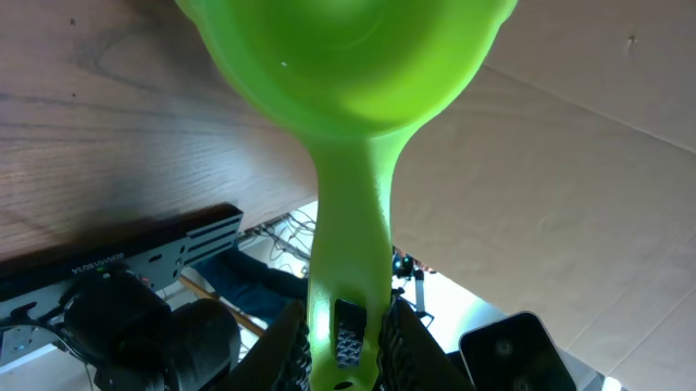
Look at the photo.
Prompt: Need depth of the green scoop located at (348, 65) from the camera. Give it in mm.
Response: 70 mm

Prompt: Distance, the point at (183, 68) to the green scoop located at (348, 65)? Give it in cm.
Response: 28.9 cm

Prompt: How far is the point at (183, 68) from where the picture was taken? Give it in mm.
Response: 305 mm

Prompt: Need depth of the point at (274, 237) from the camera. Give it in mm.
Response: 2906 mm

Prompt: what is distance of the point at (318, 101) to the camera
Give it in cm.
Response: 7.0 cm

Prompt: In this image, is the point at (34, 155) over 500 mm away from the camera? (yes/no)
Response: no

